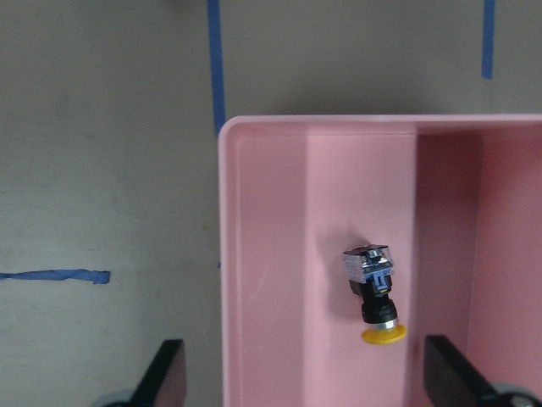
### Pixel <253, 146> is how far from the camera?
About 33.6 centimeters from the camera.

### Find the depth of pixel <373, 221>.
It's roughly 35.6 centimeters from the lens.

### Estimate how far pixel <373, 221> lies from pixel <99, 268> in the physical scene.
24.6 centimeters or so.

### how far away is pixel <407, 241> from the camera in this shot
Somewhere near 36.2 centimeters.

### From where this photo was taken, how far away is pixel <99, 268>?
The depth is 34.5 centimeters.

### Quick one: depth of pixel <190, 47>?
Roughly 32.3 centimeters.

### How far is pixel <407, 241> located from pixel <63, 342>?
approx 32.5 centimeters

